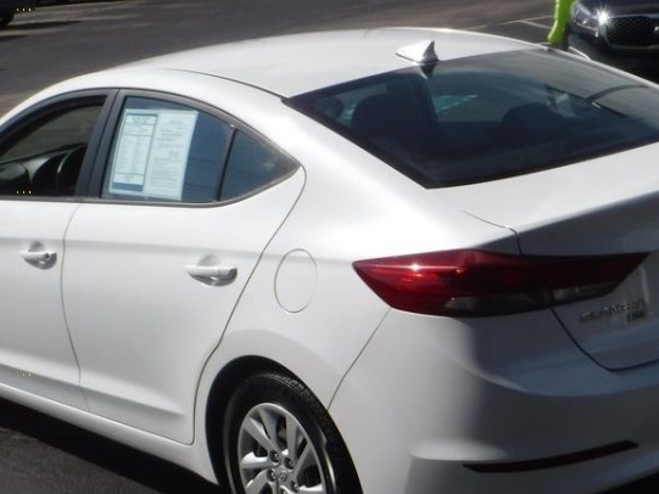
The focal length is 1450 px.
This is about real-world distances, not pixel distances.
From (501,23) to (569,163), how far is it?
17767 mm

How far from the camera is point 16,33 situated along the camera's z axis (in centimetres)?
2973

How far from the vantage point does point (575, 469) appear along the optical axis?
3.77 meters

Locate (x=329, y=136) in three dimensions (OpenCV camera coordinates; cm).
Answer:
(0, -33, 432)

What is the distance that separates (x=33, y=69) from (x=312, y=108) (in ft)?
57.9

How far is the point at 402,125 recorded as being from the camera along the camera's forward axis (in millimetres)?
4456

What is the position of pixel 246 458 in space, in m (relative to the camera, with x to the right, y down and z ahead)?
(-0.25, 0.63, 4.38)

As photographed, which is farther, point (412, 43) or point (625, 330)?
point (412, 43)

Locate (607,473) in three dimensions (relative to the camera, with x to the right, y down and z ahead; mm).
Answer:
(727, 594, 3799)

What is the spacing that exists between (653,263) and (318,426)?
1.02m

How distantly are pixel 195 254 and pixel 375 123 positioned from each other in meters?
0.68

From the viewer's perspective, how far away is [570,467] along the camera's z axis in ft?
12.3

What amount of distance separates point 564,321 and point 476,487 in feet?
1.59

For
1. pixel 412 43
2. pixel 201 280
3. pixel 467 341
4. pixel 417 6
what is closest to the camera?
pixel 467 341

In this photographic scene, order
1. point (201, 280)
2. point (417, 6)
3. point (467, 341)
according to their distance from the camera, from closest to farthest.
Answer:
point (467, 341), point (201, 280), point (417, 6)

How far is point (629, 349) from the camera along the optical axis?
384cm

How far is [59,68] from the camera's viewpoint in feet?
69.6

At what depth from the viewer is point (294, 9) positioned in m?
28.7

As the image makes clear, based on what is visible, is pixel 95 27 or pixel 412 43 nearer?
pixel 412 43

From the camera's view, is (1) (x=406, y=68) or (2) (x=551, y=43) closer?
(1) (x=406, y=68)

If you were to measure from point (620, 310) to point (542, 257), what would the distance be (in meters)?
0.29

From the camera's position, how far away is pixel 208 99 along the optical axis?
4.71 m

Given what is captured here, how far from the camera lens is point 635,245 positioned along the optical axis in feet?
12.6
